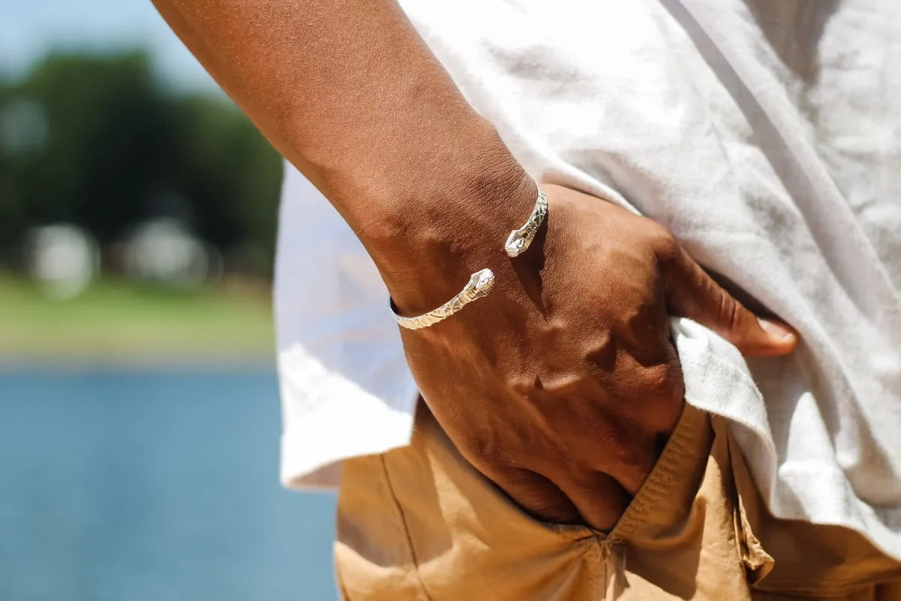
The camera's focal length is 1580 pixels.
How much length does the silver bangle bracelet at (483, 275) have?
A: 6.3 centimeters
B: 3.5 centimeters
A: 6.3 centimeters

